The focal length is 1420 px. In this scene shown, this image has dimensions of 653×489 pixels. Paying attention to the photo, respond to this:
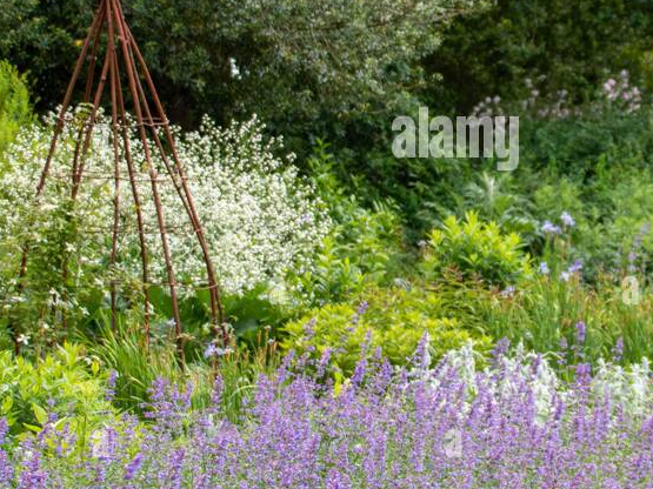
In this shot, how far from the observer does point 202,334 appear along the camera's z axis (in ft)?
23.4

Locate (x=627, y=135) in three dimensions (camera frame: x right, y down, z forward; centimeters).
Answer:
(271, -98, 1260)

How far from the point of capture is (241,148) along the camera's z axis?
9.34 m

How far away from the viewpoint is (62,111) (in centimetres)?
671

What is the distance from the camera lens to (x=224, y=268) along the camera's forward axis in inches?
296

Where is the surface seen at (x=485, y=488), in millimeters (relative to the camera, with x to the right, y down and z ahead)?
(499, 765, 4452)

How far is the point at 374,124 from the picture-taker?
469 inches

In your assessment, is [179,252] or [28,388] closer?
[28,388]

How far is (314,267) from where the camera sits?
8.14 m

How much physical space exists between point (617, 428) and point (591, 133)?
24.3ft

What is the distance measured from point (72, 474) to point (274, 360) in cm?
228

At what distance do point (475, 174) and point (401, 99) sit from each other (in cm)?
93

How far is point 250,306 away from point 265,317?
0.10 meters

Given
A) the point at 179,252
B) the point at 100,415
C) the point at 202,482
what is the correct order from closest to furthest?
the point at 202,482 < the point at 100,415 < the point at 179,252

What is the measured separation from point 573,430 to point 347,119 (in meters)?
6.43

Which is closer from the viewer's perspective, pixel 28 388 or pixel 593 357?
pixel 28 388

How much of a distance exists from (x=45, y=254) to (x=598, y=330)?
280 centimetres

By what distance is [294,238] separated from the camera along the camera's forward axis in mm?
8910

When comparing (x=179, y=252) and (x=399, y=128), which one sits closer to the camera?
(x=179, y=252)

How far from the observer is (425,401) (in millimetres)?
5000

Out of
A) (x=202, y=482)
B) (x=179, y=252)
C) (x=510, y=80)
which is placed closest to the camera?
(x=202, y=482)

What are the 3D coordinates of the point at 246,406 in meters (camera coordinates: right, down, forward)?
(-0.28, 0.58, 5.17)

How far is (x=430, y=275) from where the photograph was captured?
8.30 meters
